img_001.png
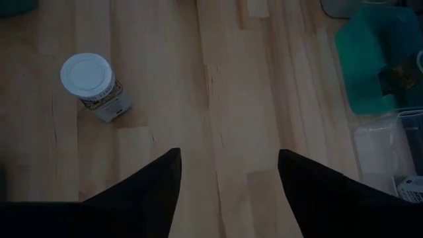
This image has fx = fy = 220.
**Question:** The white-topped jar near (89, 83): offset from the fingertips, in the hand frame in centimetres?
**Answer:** 12.5 centimetres to the left, 1.7 centimetres up, 10.2 centimetres forward

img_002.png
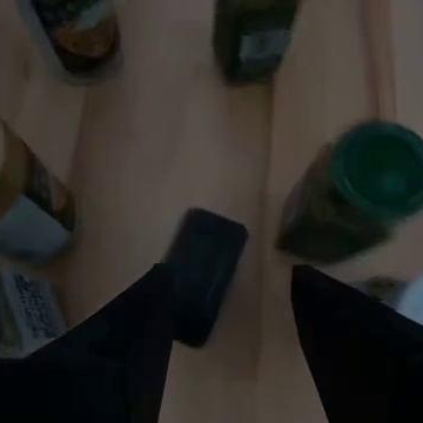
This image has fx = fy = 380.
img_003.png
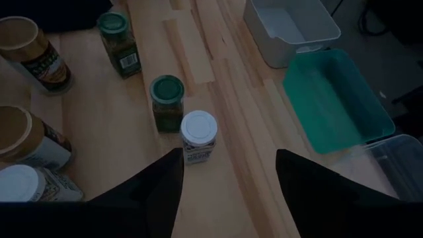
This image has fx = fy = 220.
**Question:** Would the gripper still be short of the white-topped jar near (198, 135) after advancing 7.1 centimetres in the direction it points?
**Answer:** yes

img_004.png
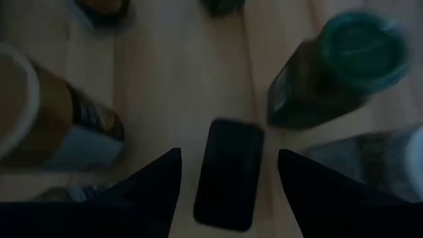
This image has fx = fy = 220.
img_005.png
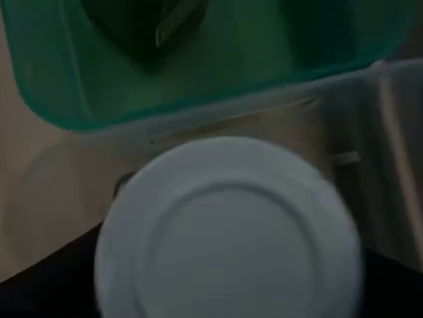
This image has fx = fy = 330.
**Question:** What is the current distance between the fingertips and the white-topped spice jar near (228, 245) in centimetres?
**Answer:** 4.8 centimetres

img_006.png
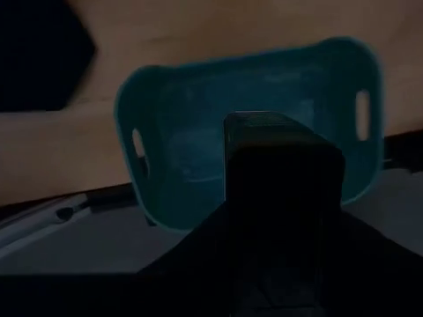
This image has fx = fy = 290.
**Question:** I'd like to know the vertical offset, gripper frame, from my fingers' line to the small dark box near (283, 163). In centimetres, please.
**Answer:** 3.0 centimetres up

